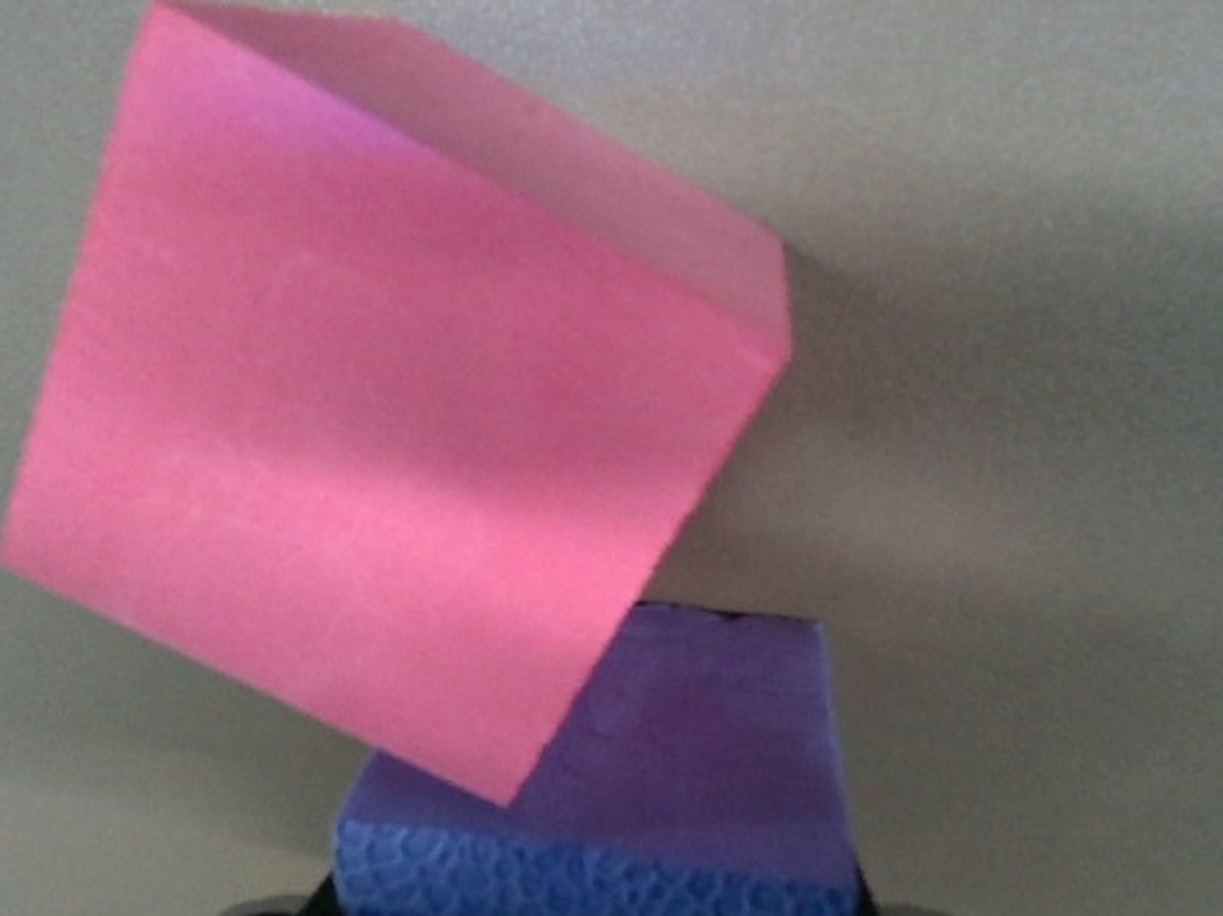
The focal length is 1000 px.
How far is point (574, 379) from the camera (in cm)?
8.7
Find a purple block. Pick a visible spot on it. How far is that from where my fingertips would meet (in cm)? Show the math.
Where the fingertips would meet: at (608, 877), depth ≈ 16.4 cm
Purple block: at (663, 776), depth ≈ 12.3 cm
Forward = object depth - fingertip depth = 12.3 - 16.4 = -4.1 cm
Right of the fingertips ≈ 0.9 cm
Down from the fingertips ≈ -2.8 cm
Straight-line distance = √(forward² + right² + down²) = √((-4.1)² + 0.9² + (-2.8)²) = 5.0 cm
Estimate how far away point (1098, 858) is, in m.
0.175
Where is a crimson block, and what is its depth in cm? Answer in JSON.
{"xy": [382, 415], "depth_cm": 9.0}
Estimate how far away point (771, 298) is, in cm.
9.9
